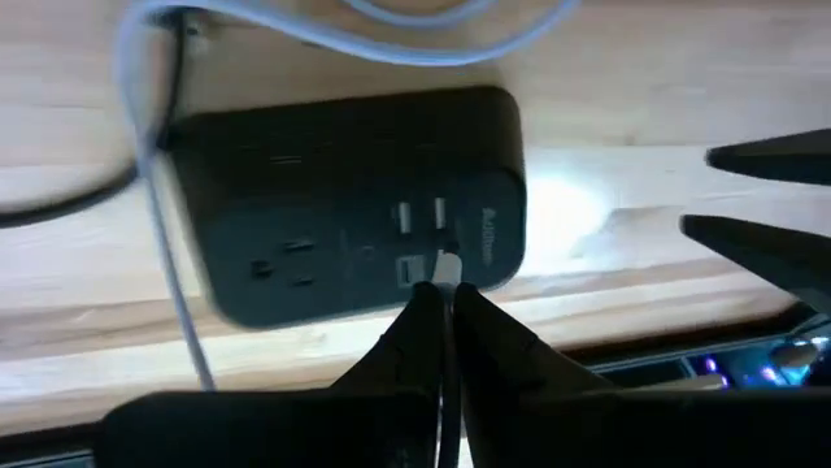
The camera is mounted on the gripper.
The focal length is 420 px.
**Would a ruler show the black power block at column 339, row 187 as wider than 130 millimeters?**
no

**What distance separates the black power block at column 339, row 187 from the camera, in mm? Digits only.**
141

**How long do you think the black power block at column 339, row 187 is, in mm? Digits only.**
115

